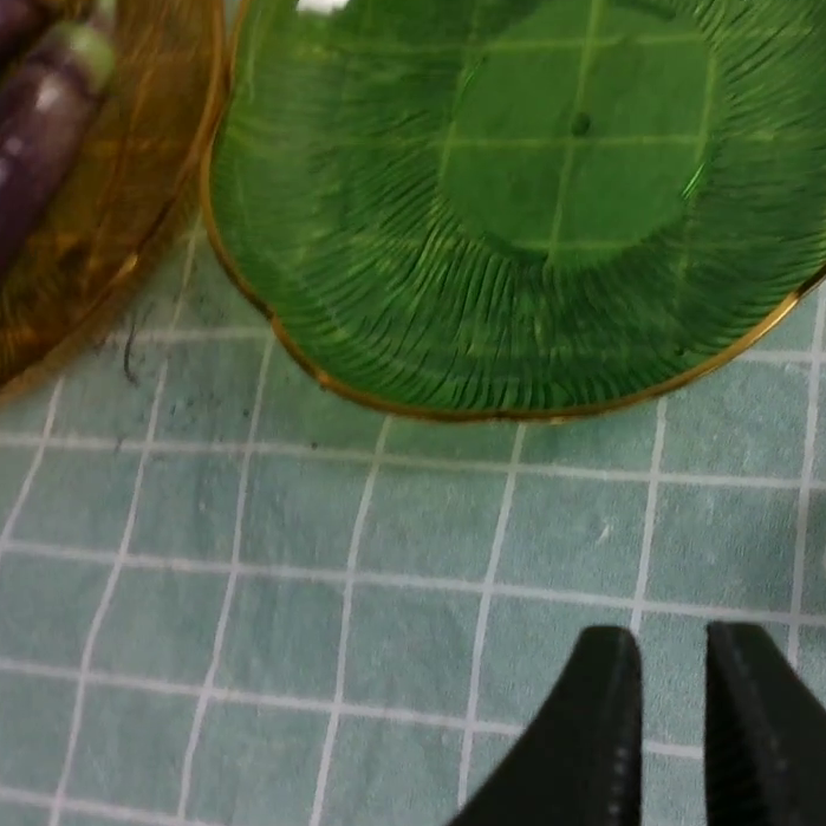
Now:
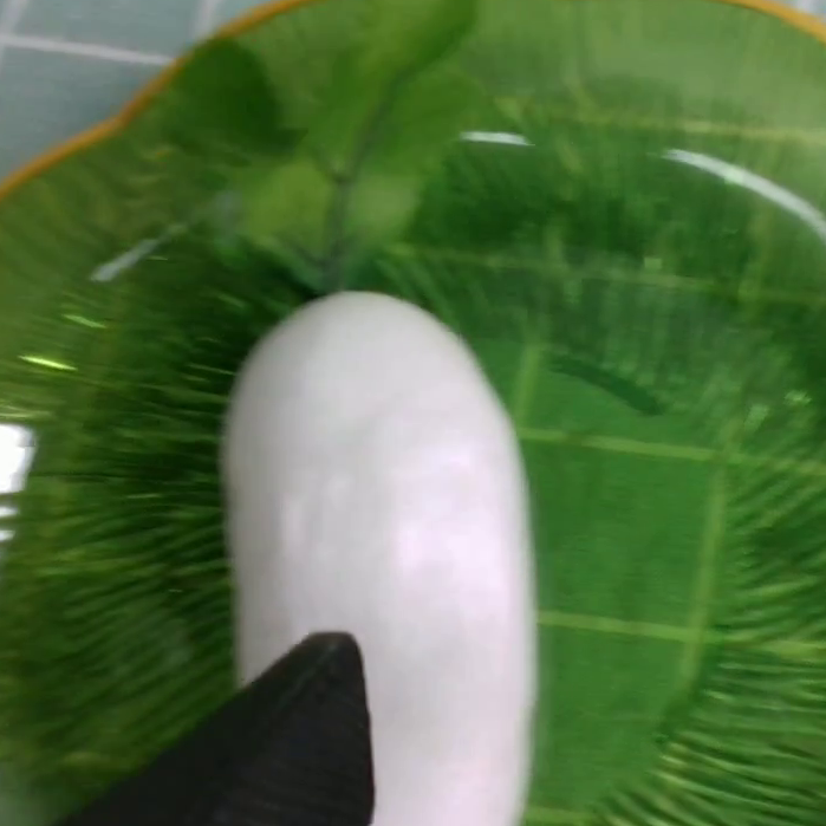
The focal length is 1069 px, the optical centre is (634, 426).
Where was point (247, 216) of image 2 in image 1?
out of view
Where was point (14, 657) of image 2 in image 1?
[327, 190]
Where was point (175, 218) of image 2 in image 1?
out of view
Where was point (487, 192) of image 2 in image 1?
out of view
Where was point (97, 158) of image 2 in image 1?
out of view
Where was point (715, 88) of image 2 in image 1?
out of view
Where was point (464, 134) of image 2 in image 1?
out of view
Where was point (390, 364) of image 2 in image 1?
out of view
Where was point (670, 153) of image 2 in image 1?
out of view
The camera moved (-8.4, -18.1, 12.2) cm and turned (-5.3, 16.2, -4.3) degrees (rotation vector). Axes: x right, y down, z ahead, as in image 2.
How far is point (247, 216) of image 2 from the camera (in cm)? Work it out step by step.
Same point in image 1: out of view, so can't triangulate
Depth ~ 21.7 cm
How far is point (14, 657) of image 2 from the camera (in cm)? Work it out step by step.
Same point in image 1: (327, 190)
Lens distortion: small
Corrected for the turn = (327, 190) rotated by (5.3, -16.2, 4.3) degrees = (-28, 4)
Shift in y = 4 - 657 = -653 px
Pixels from centre = 4 - 426 = -422 px
Depth = (focal length * move down - pixels from centre * move ahead) / shift = (1069 * (-18.1) - (-422) * 12.2) / (-653) = (-19348.9 - (-5148.4)) / (-653) = -14200.5 / (-653) = 21.7 cm
